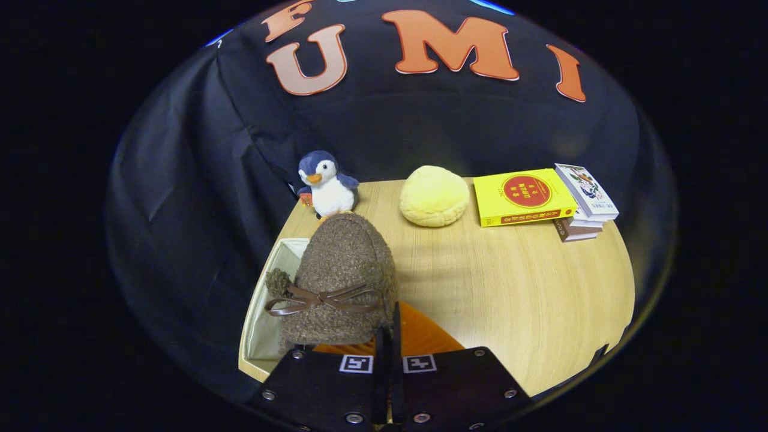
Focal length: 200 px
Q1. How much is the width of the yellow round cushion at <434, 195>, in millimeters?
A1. That'd be about 164 mm.

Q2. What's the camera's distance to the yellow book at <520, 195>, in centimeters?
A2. Estimated at 42.9 cm.

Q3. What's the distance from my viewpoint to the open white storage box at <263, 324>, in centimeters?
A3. Roughly 24.9 cm from the viewpoint.

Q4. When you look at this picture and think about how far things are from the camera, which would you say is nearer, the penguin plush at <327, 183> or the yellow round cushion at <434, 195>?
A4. The yellow round cushion, it seems.

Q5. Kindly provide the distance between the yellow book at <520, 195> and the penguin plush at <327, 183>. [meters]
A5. The distance is about 0.505 m.

